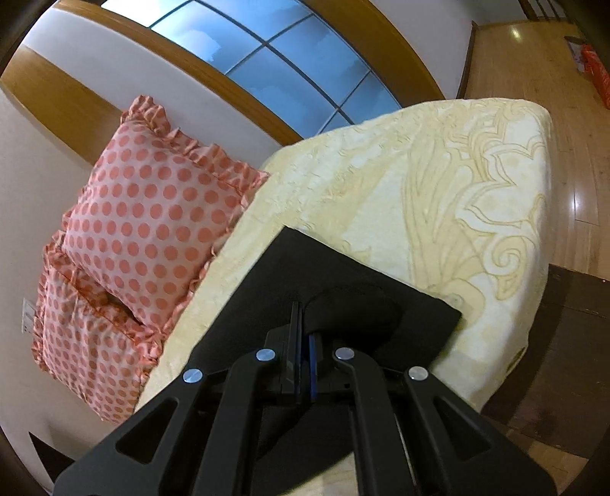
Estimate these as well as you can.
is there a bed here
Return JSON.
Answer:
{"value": true}
